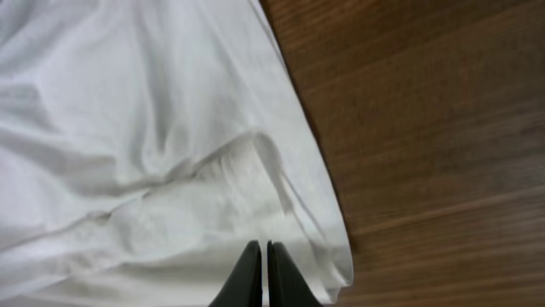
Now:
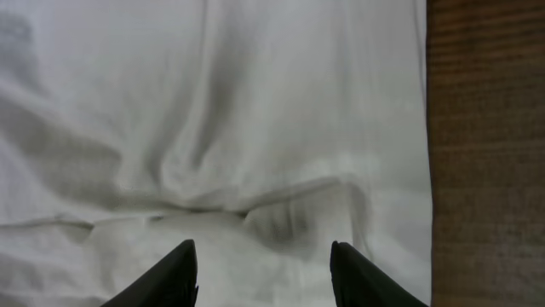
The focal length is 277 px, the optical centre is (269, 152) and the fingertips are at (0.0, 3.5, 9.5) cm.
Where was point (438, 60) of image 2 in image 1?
[283, 34]
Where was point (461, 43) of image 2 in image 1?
[292, 19]
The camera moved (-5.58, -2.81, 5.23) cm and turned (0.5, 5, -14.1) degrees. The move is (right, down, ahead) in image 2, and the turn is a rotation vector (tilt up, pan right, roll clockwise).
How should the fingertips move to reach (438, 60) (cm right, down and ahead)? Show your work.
Match in image 1: (283, 34)
Lens distortion: small
Without the rotation = (283, 34) rotated by (-0.5, -5, 14.1) degrees = (287, 41)
Disparity in x = 287 - 438 = -151 px
Pixels from centre = 287 - 269 = 18 px
Depth = (focal length * move right - pixels from centre * move ahead) / disparity = (277 * (-5.58) - 18 * 5.23) / (-151) = (-1545.66 - 94.14) / (-151) = -1639.8 / (-151) = 10.9 cm
Right of the camera = (x - centre x) * depth / focal length = (438 - 269) * 10.9 / 277 = 6.7 cm
Down from the camera = (y - centre y) * depth / focal length = (60 - 152) * 10.9 / 277 = -3.6 cm
From the fingertips = (right, down, depth) - fingertips = (6.7, -3.6, 10.9) - (0.0, 3.5, 9.5) = (6.7, -7.1, 1.4) cm
Is that point where the fingertips would close? no
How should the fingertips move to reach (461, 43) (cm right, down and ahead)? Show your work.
Match in image 1: (292, 19)
Lens distortion: small
Without the rotation = (292, 19) rotated by (-0.5, -5, 14.1) degrees = (299, 30)
Disparity in x = 299 - 461 = -162 px
Pixels from centre = 299 - 269 = 30 px
Depth = (focal length * move right - pixels from centre * move ahead) / disparity = (277 * (-5.58) - 30 * 5.23) / (-162) = (-1545.66 - 156.9) / (-162) = -1702.56 / (-162) = 10.5 cm
Right of the camera = (x - centre x) * depth / focal length = (461 - 269) * 10.5 / 277 = 7.3 cm
Down from the camera = (y - centre y) * depth / focal length = (43 - 152) * 10.5 / 277 = -4.1 cm
From the fingertips = (right, down, depth) - fingertips = (7.3, -4.1, 10.5) - (0.0, 3.5, 9.5) = (7.3, -7.6, 1.0) cm
Is that point where the fingertips would close? no
